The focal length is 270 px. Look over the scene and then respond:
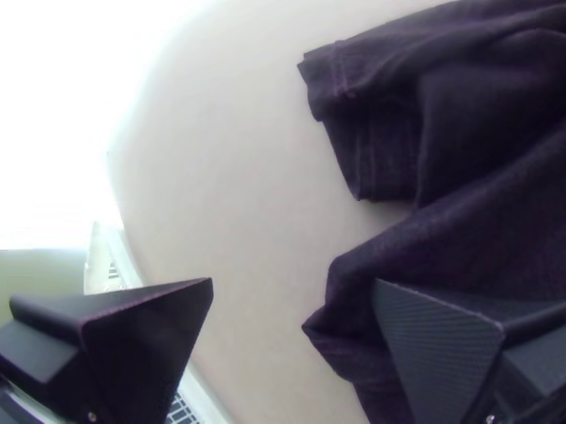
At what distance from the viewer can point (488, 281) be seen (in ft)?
0.300

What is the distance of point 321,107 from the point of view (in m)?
0.137

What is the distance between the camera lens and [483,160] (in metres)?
0.089

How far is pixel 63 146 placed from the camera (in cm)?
40.1

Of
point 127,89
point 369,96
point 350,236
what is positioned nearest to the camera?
point 369,96

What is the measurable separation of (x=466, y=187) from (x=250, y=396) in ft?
0.694

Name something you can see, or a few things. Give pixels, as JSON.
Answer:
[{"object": "dark fabric", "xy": [531, 189]}]

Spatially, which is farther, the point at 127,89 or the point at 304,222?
the point at 127,89

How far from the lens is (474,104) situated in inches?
3.29

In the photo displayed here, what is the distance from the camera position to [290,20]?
0.565 feet

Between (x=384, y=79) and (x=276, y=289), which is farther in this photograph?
(x=276, y=289)

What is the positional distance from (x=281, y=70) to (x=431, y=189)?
132 millimetres

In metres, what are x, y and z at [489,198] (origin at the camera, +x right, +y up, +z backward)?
(0.082, 0.006, -0.086)

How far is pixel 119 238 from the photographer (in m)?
0.273

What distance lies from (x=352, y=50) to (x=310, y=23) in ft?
0.217

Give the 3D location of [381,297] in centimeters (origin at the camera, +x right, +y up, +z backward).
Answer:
(3.8, -3.4, -9.7)

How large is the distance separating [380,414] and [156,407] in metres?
0.123

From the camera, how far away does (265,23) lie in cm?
18.5
